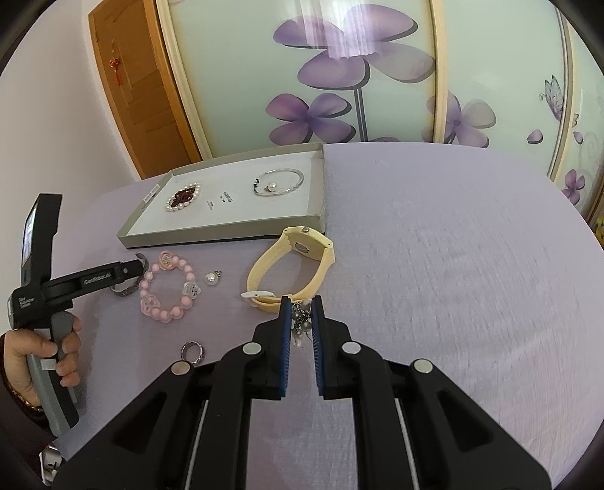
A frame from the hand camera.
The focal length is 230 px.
The surface at x=144, y=355 — depth?
1) 16.3 cm
2) 64.6 cm
3) 8.2 cm
4) 32.4 cm
1
For the surface at x=141, y=166 and the surface at x=425, y=271, whose distance to the camera is larger?
1) the surface at x=425, y=271
2) the surface at x=141, y=166
2
10 cm: is the surface at x=436, y=276 farther than that from the camera?
1) Yes
2) No
1
Could you estimate how far the surface at x=178, y=136 is from the camera?
1) 38.8 cm
2) 68.9 cm
3) 122.0 cm
3
how far away is the surface at x=372, y=265 from the camera in this shot
1) 9.3 cm
2) 20.1 cm
3) 4.3 cm
2
